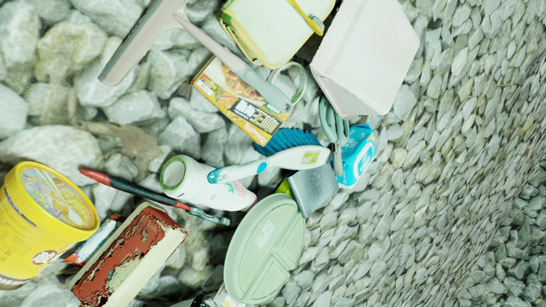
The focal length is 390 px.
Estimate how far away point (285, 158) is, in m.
0.652
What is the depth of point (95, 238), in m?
0.572
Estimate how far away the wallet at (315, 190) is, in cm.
80.5
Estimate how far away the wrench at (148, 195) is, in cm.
61.9
